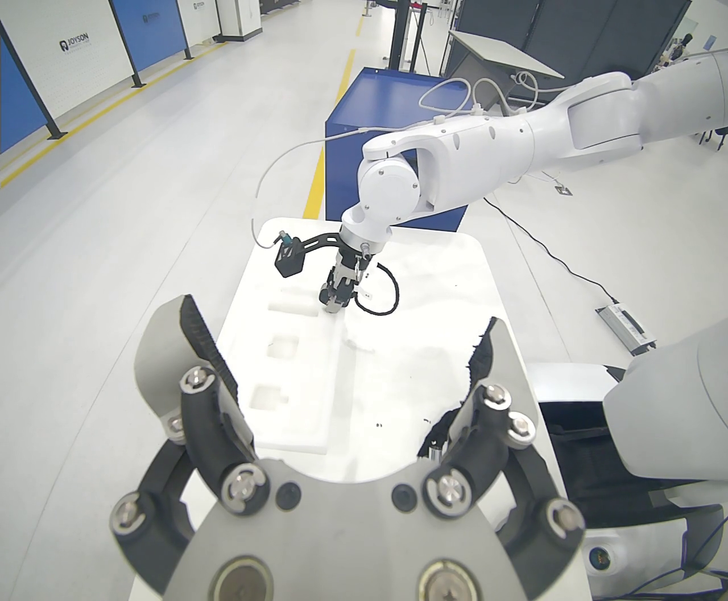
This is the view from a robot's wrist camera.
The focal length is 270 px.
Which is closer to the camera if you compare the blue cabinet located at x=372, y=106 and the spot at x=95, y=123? The blue cabinet located at x=372, y=106.
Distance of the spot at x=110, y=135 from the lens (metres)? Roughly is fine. 2.30 m.
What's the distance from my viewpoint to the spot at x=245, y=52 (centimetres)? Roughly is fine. 424 cm.
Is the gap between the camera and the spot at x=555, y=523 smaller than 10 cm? Yes.
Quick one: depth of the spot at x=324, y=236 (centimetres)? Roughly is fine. 42 cm.
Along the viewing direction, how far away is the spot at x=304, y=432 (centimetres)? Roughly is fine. 39 cm.
